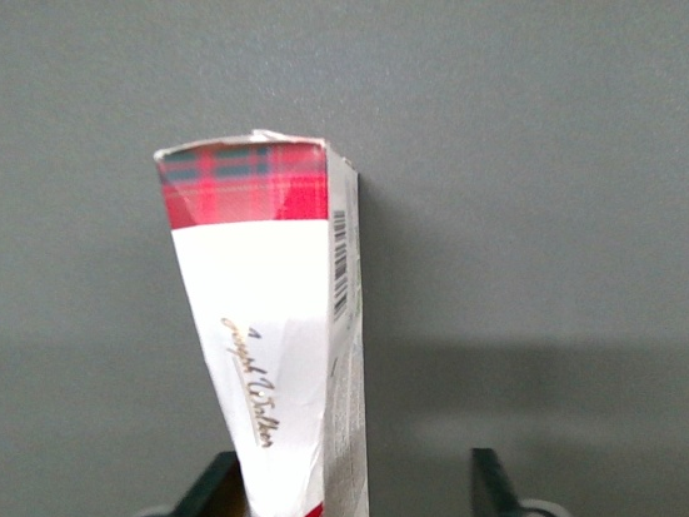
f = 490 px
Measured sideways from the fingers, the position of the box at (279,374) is 0.5 inches left.
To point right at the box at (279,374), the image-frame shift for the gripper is up.
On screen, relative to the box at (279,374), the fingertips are lower.
